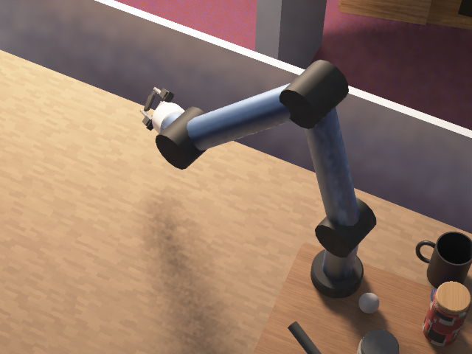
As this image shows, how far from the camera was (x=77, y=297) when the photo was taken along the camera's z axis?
205.0 centimetres

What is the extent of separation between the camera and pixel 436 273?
203.7 centimetres

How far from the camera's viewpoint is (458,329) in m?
1.942

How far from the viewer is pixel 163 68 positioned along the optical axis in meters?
2.457

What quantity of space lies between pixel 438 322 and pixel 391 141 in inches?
20.10

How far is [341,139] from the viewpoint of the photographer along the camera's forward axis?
1.768 m

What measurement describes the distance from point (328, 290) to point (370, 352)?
201 mm

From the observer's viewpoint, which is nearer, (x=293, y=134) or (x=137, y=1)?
(x=293, y=134)

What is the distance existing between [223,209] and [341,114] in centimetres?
36.3

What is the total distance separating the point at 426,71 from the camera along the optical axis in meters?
3.353

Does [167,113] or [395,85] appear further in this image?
[395,85]

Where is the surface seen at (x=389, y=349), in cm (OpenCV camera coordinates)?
(29.3, 33.0, 187.5)

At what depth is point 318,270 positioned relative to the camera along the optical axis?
80.92 inches

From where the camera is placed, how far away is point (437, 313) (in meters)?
1.903

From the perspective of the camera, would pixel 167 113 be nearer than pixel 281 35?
Yes

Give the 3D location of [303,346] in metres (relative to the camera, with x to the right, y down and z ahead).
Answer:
(0.129, 0.323, 1.870)

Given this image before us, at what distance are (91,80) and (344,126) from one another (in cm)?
74.2
